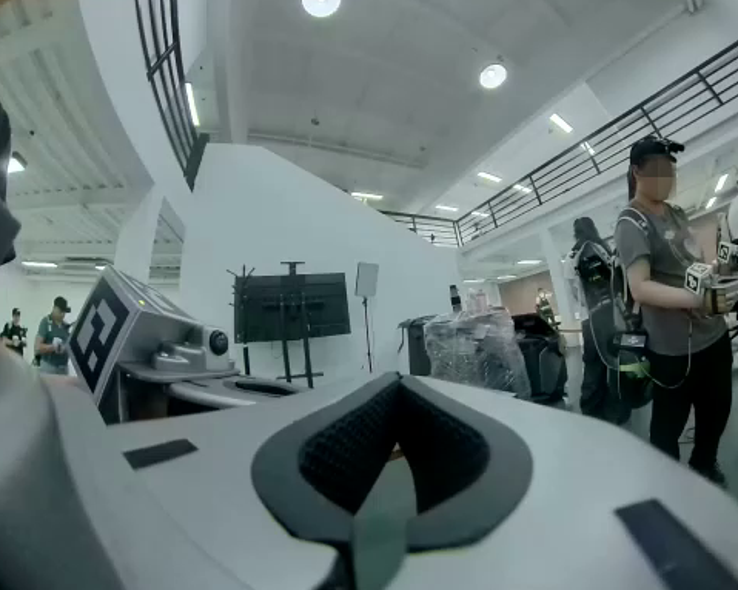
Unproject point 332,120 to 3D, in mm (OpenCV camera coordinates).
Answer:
(-1010, -4103, 4680)

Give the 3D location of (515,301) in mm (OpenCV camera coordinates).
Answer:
(4959, 329, 7059)

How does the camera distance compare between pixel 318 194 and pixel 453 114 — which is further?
pixel 453 114

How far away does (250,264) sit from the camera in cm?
261.7

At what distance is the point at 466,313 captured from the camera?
1.753 m

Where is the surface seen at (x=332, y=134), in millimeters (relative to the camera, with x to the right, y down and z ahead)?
(-1058, -4031, 5133)

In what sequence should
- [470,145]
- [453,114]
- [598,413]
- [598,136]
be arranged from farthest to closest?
[470,145]
[453,114]
[598,136]
[598,413]

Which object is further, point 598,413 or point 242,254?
point 242,254

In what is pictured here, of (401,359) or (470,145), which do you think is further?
(470,145)

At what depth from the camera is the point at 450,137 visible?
509.9cm

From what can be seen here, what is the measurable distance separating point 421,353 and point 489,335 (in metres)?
0.925

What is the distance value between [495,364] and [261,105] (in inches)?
247.90

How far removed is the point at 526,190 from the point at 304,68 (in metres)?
5.397

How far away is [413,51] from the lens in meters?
2.939

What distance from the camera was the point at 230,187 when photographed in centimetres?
262.6

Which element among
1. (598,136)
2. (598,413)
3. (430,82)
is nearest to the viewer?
(598,413)

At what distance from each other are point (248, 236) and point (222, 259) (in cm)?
40.7

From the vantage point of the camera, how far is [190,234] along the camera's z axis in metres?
2.431

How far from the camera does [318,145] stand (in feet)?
17.658

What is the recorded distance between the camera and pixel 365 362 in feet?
9.463

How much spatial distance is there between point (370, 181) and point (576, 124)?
632.0 cm

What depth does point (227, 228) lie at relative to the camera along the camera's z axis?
101.31 inches

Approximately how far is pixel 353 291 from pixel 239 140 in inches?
180.94
